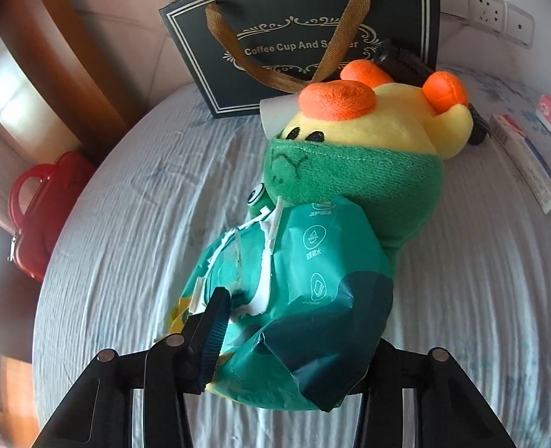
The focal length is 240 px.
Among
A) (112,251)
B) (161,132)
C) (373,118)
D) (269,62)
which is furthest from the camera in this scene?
(161,132)

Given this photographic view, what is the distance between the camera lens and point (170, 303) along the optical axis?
0.181 meters

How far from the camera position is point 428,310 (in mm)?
133

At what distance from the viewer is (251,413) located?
5.01 inches

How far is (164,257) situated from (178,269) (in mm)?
23

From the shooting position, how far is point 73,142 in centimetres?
37.2

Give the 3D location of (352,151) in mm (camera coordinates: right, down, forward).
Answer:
(35, -33, 102)

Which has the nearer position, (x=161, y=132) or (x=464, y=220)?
(x=464, y=220)

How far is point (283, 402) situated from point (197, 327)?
0.139 feet

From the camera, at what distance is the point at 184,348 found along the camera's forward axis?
0.071 metres

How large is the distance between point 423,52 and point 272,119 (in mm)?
164

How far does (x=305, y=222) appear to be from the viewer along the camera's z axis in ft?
0.294

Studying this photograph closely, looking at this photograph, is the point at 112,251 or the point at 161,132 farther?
the point at 161,132

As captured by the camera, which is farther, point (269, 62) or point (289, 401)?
point (269, 62)

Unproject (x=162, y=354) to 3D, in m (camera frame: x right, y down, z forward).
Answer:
(-0.038, 0.044, 0.066)

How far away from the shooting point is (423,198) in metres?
0.101

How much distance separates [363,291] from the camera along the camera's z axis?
0.221ft

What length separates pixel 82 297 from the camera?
0.212m

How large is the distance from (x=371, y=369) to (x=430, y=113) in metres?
0.153

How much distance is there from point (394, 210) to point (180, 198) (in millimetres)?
207

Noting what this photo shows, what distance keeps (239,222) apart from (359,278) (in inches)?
5.80

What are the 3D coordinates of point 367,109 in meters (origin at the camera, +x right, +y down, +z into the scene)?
(0.046, -0.058, 0.107)

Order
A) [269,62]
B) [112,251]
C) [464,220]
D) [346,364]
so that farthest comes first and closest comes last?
[112,251]
[269,62]
[464,220]
[346,364]
